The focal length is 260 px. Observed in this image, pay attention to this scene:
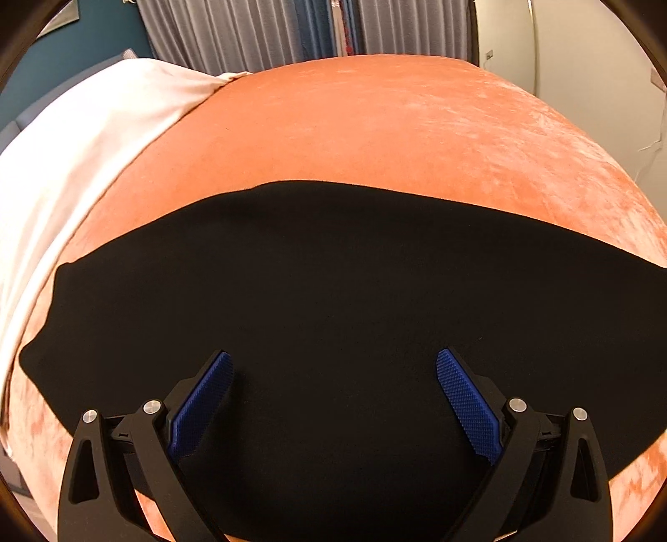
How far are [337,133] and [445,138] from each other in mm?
153

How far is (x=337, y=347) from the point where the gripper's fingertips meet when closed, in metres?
0.021

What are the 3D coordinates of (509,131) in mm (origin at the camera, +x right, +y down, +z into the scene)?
(297, -249, 309)

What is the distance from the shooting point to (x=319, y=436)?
12.1 centimetres

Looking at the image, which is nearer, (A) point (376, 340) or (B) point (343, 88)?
(A) point (376, 340)

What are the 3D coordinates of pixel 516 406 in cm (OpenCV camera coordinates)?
(6.4, 4.5, 6.6)

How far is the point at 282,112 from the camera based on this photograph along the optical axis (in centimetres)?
44.4

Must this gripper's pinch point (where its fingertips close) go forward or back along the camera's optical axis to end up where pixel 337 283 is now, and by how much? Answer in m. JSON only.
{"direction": "forward", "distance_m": 0.044}

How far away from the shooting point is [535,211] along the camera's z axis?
0.618 feet

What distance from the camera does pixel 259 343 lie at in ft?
0.515

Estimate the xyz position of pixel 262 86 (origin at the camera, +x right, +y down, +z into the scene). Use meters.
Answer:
(-0.258, -0.698, 0.718)

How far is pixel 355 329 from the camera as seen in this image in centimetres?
15.5

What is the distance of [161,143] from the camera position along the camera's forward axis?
0.523 metres

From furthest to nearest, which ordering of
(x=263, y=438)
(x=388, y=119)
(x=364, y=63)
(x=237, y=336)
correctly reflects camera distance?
(x=364, y=63) > (x=388, y=119) > (x=237, y=336) > (x=263, y=438)

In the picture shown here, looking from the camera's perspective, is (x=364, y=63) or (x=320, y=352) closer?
(x=320, y=352)

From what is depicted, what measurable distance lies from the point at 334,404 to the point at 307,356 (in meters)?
0.033

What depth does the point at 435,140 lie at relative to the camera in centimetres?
29.3

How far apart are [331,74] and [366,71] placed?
0.119 metres

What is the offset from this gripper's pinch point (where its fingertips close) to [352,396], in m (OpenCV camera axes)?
(0.010, 0.030, 0.002)

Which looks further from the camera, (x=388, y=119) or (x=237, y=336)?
(x=388, y=119)

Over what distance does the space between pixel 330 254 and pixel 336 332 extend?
0.203ft

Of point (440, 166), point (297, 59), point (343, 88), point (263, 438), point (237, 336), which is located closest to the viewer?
point (263, 438)

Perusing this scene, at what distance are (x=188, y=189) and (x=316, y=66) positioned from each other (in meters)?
0.980

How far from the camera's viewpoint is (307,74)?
29.08 inches

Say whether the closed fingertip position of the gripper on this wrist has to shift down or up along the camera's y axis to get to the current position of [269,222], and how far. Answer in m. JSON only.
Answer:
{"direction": "up", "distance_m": 0.084}

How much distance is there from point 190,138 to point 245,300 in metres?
0.519

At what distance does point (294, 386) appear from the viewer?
0.140 metres
